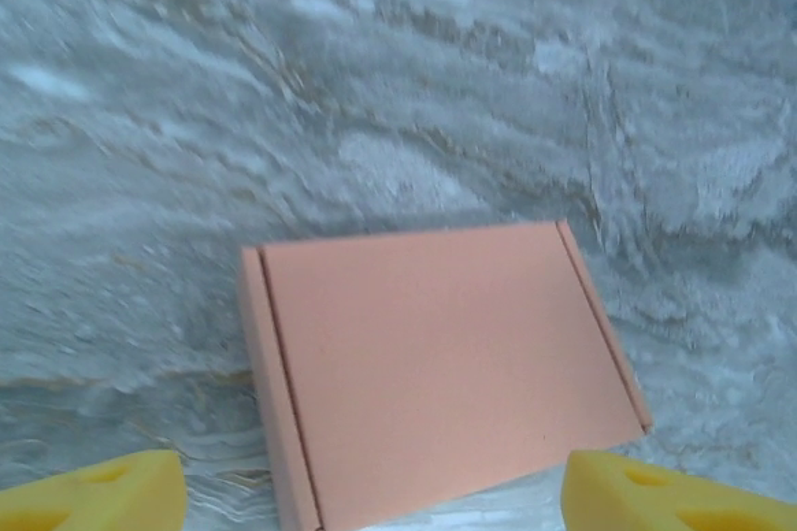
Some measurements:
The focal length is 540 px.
- At what distance from the camera does the paper box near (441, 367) appear?
- Roughly 20.1 centimetres.
- how far sideways is the paper box from the tool tip
- Right 2.6 centimetres.
